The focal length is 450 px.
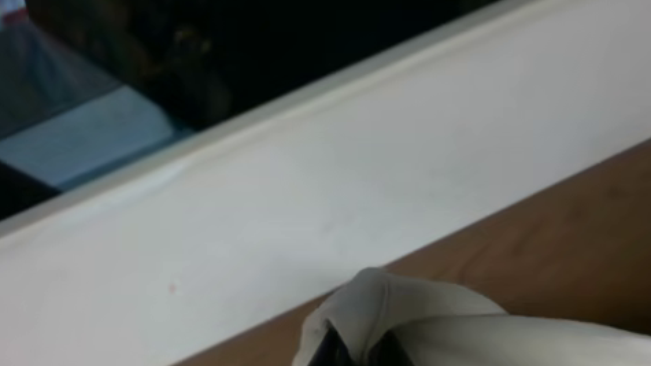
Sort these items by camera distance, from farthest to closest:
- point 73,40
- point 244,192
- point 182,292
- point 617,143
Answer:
point 617,143
point 182,292
point 244,192
point 73,40

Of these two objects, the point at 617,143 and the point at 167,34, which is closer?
the point at 167,34

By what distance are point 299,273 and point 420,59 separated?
426 mm

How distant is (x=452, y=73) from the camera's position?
2.217ft

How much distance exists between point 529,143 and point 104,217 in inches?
27.97

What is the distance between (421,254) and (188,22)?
1.832 ft

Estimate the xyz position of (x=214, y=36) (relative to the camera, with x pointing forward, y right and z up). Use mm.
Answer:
(624, -150, 200)

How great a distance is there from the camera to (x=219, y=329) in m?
0.839

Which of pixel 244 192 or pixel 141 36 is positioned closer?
pixel 141 36

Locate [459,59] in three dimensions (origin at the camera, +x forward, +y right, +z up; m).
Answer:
(0.666, 0.205, 0.188)

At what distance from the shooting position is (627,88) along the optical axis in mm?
775

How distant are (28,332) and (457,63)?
2.618ft

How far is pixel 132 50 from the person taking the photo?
1.986ft

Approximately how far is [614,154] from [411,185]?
44.7 cm

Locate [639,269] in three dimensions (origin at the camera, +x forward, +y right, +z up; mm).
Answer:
(659, 496, -137)

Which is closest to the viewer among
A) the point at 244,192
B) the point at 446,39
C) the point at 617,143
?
the point at 446,39

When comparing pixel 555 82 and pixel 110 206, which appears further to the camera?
pixel 555 82

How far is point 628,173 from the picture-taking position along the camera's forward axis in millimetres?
805

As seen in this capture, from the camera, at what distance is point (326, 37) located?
661 mm

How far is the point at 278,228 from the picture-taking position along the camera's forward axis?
750 millimetres

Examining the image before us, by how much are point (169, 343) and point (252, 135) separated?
439mm

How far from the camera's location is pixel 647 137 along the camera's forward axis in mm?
854

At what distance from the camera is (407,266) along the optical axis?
0.832m
